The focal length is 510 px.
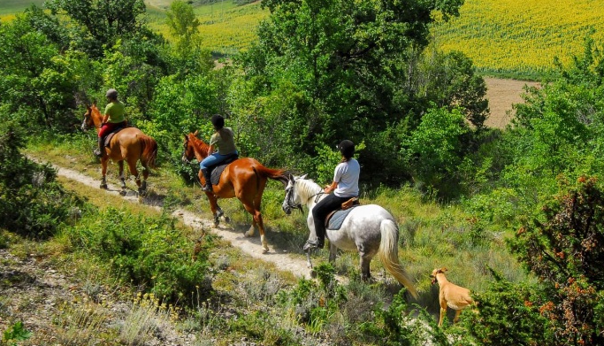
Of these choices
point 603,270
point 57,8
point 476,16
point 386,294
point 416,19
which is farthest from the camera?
point 476,16

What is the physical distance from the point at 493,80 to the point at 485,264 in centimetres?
4317

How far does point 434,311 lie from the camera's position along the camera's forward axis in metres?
9.45

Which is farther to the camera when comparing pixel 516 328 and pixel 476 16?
pixel 476 16

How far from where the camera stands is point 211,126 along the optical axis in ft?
48.4

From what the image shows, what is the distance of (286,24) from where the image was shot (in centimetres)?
1891

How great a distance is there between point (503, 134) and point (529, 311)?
21.2m

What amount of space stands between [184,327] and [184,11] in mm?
47954

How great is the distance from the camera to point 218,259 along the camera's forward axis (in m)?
10.8

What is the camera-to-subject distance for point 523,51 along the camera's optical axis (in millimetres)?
57843

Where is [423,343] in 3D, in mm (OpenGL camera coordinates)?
(1910, -2681, -8137)

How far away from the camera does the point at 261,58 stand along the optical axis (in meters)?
22.1

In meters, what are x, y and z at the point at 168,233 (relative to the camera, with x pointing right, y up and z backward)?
(-2.36, -1.06, -9.29)

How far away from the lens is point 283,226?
12966 mm

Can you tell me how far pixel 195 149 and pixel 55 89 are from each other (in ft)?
34.4

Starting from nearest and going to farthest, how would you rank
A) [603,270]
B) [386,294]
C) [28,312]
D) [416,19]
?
[603,270]
[28,312]
[386,294]
[416,19]

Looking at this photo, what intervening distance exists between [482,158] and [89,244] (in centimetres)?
1700

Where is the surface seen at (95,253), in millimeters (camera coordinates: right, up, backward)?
(-3523, -1366, -9002)

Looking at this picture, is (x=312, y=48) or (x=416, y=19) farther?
(x=416, y=19)

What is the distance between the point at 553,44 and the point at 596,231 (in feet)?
202

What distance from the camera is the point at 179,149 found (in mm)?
15596

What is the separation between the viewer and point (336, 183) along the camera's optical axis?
9847 millimetres

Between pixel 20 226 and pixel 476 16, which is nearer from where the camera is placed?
pixel 20 226
